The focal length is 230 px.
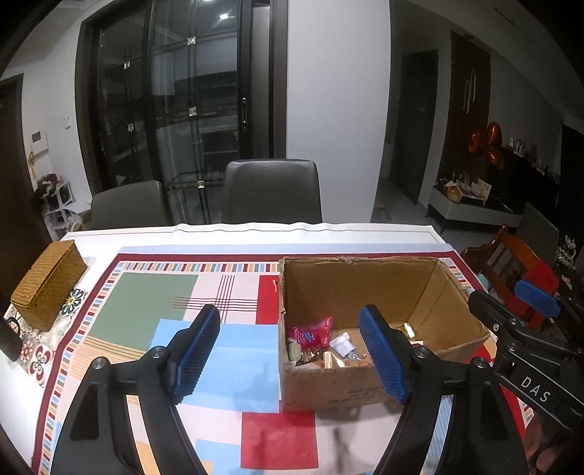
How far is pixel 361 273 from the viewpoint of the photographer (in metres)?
0.284

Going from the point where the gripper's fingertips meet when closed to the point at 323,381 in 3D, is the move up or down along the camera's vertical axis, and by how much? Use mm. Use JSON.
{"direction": "down", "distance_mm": 77}

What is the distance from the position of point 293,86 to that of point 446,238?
202.5cm

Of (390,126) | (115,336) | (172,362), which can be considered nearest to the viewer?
(172,362)

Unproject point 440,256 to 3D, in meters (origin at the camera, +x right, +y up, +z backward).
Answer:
(0.418, -0.023, -0.520)

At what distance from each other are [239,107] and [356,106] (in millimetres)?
683

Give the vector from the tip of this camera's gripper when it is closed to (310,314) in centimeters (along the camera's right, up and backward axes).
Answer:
(3.1, -6.4, -19.6)

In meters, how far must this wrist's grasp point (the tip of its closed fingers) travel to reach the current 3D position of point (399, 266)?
0.212

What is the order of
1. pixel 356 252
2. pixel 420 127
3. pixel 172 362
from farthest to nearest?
pixel 420 127
pixel 356 252
pixel 172 362

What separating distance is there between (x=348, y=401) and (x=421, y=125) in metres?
3.113

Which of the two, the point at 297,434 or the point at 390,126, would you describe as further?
the point at 390,126

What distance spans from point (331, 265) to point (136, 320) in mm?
375

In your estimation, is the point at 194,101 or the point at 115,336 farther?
the point at 194,101

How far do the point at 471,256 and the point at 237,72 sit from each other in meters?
1.476

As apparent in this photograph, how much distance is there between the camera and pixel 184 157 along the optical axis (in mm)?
1314

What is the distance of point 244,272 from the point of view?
0.472 m

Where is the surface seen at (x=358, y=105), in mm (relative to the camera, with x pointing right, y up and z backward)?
(390, 807, -1044)

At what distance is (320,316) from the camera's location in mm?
330

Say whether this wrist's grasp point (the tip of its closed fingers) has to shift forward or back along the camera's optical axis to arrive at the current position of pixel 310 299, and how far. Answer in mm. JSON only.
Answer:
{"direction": "forward", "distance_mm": 177}

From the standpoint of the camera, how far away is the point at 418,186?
2475mm

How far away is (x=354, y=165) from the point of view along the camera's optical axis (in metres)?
1.264

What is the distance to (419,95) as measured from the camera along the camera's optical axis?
2051 mm

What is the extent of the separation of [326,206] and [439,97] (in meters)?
2.035

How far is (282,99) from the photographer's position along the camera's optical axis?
1.039 m

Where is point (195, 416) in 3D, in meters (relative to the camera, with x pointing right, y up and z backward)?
(-0.129, -0.230, -0.224)

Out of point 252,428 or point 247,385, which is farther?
point 247,385

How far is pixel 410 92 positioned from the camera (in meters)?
2.241
